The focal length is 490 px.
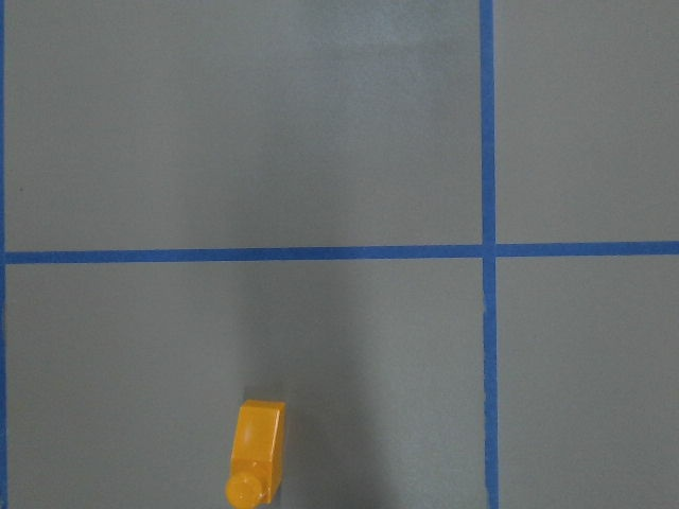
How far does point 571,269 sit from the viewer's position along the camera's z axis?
1.201 ft

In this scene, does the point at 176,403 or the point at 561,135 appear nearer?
the point at 561,135

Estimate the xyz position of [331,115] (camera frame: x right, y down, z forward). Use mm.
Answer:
(-7, -107, 382)

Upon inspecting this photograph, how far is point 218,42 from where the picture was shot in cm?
39.0

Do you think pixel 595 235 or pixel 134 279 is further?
pixel 134 279

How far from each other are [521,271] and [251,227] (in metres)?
0.210

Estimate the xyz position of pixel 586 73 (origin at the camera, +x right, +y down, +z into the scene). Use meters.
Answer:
(0.182, -0.133, 0.364)

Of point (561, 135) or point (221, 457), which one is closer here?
point (561, 135)

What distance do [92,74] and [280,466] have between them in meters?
0.348

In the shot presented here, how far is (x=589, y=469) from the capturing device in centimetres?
36.5

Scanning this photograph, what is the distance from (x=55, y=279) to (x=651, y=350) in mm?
469

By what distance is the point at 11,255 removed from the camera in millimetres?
407

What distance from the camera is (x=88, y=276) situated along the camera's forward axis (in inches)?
15.77

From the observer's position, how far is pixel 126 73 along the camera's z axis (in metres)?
0.397

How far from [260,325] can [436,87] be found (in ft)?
0.751

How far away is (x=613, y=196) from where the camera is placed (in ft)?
1.191

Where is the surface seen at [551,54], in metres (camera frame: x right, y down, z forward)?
(0.157, -0.148, 0.366)

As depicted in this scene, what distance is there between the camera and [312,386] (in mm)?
384

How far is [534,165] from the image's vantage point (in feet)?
1.207

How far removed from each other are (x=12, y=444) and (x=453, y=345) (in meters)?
0.373

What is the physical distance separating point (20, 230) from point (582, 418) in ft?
1.542
